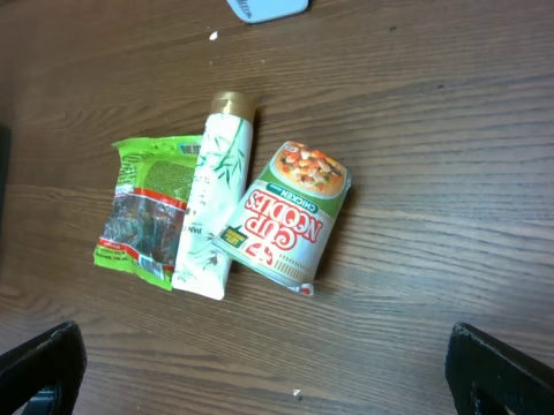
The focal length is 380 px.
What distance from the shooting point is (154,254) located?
0.398 metres

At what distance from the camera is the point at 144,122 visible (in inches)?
19.52

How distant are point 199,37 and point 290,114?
18.8 cm

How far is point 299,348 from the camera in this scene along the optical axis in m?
0.346

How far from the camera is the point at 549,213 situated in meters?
0.283

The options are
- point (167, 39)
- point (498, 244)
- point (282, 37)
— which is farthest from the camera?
point (167, 39)

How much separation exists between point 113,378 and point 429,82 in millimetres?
469

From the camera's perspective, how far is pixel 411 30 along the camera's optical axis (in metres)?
0.356

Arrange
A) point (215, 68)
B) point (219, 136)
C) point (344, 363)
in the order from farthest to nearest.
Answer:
point (215, 68), point (219, 136), point (344, 363)

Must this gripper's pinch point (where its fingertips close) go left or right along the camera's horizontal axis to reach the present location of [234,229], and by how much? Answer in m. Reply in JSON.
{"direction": "left", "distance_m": 0.029}

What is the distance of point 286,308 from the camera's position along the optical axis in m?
0.359

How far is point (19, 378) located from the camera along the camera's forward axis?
7.0cm

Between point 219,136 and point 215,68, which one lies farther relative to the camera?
point 215,68

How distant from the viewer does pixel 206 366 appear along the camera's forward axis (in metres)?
0.385

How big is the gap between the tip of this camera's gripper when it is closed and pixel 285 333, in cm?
27.4

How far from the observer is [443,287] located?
0.304m

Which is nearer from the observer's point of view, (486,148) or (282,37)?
(486,148)

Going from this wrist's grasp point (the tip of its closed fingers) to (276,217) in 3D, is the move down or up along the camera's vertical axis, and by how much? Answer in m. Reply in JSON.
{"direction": "up", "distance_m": 0.027}

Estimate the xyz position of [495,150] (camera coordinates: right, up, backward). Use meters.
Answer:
(0.176, 0.046, -0.306)

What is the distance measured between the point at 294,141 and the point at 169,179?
144mm

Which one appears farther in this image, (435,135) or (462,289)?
(435,135)

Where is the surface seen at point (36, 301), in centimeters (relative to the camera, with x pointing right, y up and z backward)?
(-35.0, -13.7, -52.8)

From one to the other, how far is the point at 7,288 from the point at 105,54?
0.396 m

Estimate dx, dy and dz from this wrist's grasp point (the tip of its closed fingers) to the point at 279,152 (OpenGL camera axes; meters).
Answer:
(0.006, 0.080, -0.219)

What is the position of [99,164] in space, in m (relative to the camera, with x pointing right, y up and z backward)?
(-0.252, 0.062, -0.522)

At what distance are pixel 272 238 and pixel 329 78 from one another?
0.638ft

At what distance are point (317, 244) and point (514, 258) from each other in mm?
148
